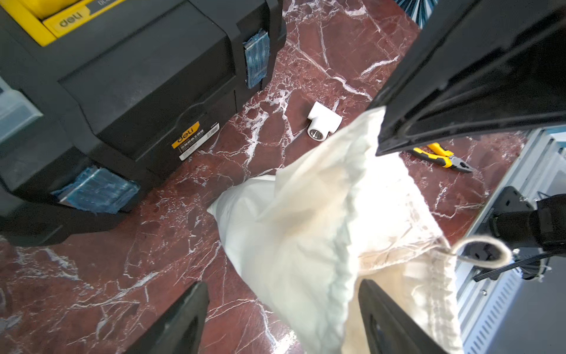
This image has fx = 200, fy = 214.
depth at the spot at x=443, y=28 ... 0.063 meters
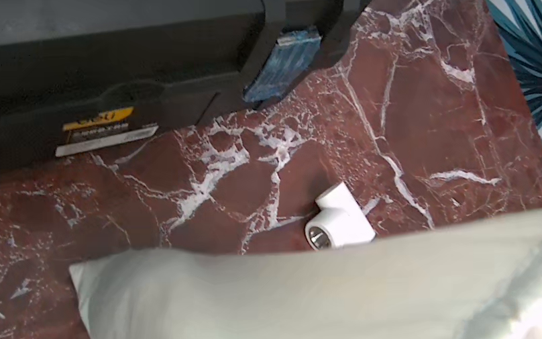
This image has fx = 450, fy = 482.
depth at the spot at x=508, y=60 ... 0.736 meters
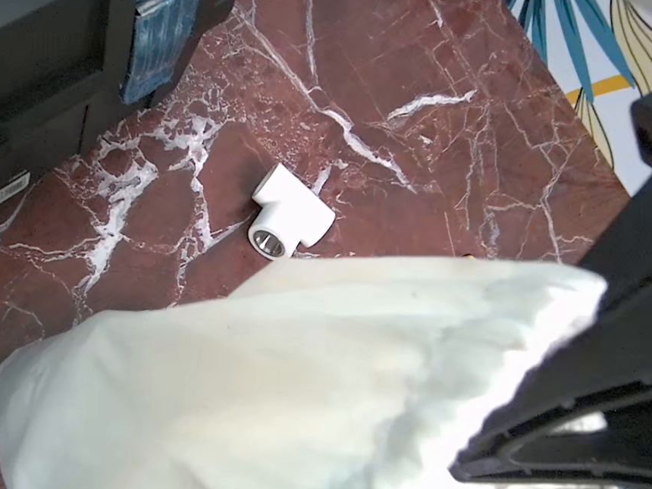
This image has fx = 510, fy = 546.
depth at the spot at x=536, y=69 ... 0.686 meters
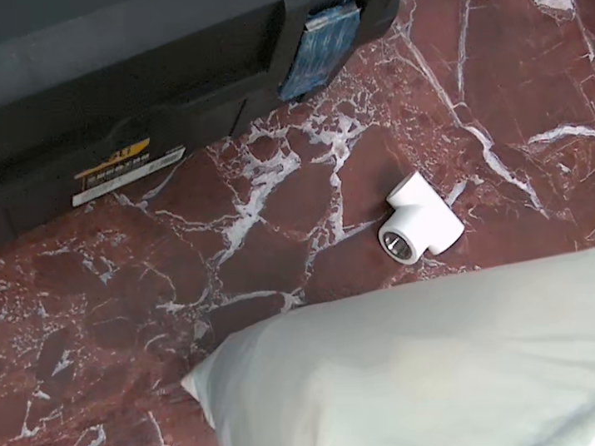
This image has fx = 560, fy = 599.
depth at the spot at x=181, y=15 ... 0.279 meters
